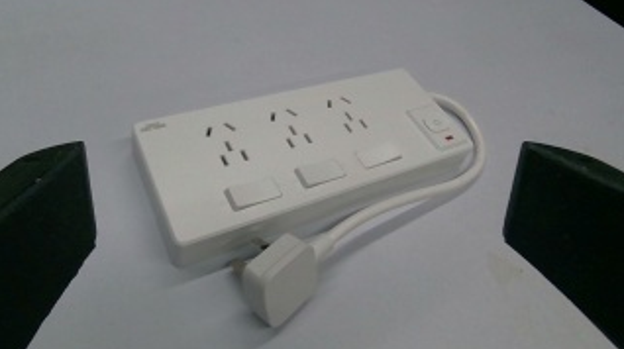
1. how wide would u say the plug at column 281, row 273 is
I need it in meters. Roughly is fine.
Around 0.04 meters, I'd say.
